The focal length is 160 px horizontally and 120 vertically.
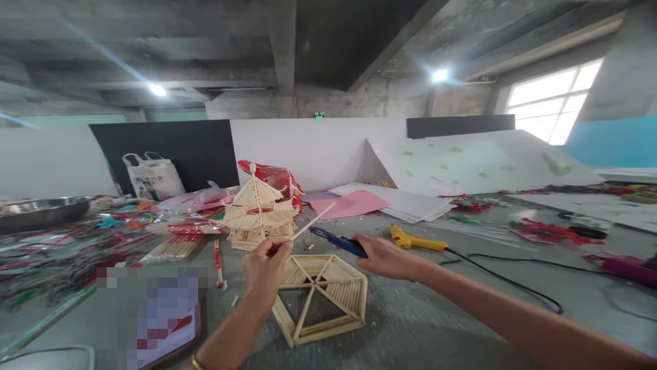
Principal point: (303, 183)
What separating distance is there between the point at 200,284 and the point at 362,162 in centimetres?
106.2

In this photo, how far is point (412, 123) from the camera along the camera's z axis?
1066 millimetres

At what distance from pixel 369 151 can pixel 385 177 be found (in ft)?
0.813

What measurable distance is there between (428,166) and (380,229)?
732mm

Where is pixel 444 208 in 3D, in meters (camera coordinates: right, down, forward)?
(0.566, 0.131, 0.649)

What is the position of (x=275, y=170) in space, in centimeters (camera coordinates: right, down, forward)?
(-15.0, -9.1, 86.9)

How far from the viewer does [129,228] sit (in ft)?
1.969

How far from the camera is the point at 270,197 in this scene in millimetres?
430

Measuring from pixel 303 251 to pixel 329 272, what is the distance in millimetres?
102

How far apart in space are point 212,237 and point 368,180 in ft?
3.082

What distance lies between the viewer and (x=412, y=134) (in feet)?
3.586

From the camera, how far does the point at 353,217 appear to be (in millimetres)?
609

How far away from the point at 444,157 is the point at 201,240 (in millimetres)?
1341

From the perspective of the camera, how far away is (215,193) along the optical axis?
86.1 centimetres

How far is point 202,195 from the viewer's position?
76.7 cm

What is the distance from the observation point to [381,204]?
668 mm

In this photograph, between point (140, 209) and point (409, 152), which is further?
point (409, 152)

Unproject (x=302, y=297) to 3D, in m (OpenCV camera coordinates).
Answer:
(-0.001, 0.265, 0.285)

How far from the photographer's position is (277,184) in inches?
29.65
